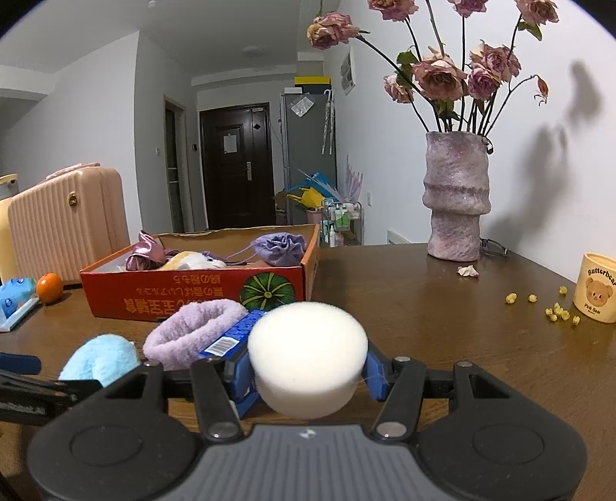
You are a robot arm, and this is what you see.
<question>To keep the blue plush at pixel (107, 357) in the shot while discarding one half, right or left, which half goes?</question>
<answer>Right</answer>
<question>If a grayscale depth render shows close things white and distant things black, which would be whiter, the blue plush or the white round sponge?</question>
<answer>The white round sponge</answer>
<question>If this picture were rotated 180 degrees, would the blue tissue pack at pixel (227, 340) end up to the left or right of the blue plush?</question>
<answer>Left</answer>
